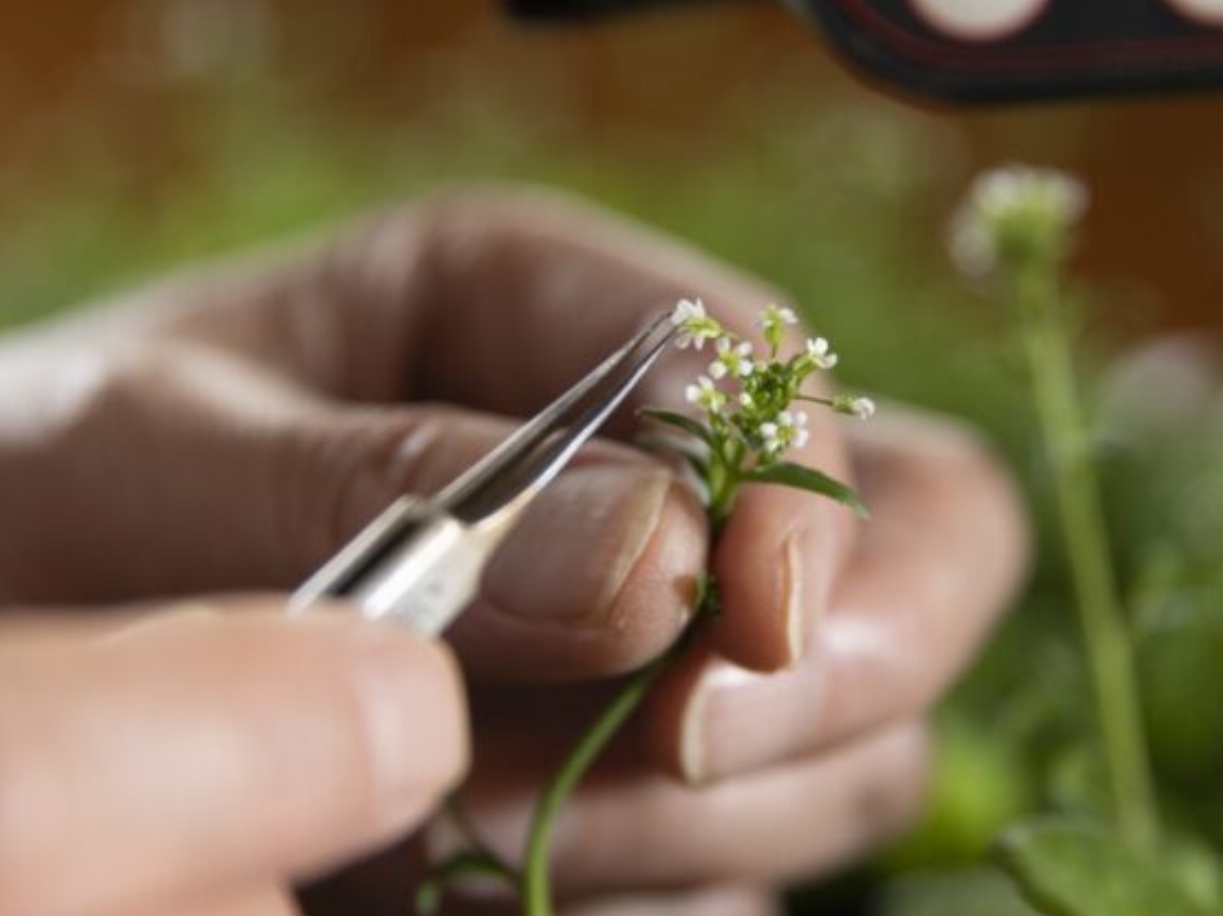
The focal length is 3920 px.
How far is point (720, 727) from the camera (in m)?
0.386
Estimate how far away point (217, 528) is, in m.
0.430
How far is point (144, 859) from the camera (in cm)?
29.4
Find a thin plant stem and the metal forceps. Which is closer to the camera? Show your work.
Thin plant stem: pixel (1087, 555), depth ≈ 43.4 cm
Metal forceps: pixel (475, 506), depth ≈ 32.2 cm
Depths: 32.2 < 43.4
Answer: metal forceps
